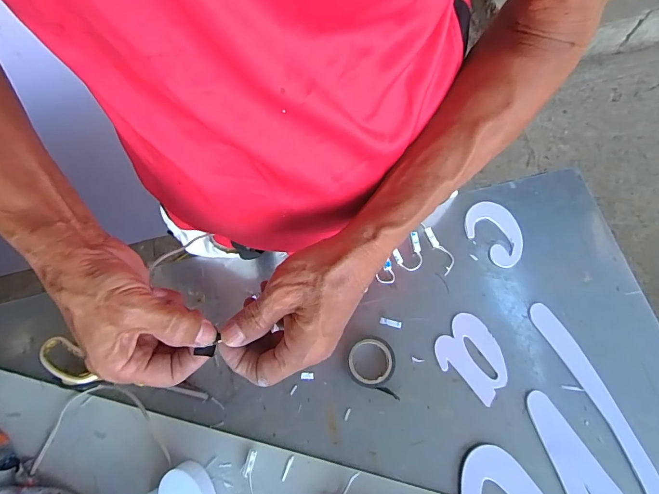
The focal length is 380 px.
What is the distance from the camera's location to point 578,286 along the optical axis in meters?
0.469

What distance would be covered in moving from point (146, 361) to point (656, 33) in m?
1.997

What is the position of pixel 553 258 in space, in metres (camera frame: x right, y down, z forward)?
(0.283, 0.014, 0.480)

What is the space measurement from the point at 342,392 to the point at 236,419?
0.404 feet

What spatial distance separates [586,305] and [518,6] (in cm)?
35.6

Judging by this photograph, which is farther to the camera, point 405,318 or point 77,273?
point 405,318

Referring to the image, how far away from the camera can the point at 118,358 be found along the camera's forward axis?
25.4 centimetres

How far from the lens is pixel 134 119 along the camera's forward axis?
0.795 feet

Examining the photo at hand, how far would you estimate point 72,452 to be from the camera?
41.3 centimetres

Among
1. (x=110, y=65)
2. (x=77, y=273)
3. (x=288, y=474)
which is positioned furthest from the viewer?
(x=288, y=474)

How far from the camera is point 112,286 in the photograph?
243 millimetres

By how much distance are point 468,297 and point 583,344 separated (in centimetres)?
13.9

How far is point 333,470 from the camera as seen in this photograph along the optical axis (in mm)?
405

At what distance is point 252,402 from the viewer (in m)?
0.433

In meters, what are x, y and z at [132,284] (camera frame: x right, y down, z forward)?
(-0.128, 0.025, 0.248)

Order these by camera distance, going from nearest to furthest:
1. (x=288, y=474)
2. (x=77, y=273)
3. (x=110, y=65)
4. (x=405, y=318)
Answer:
(x=110, y=65), (x=77, y=273), (x=288, y=474), (x=405, y=318)

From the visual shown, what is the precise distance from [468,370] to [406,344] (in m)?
0.075

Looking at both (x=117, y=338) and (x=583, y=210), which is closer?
(x=117, y=338)

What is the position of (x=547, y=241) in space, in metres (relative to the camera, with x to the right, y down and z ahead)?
(0.279, -0.007, 0.487)

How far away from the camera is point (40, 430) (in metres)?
0.423

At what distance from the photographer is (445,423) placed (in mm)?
423

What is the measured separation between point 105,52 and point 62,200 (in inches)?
4.57
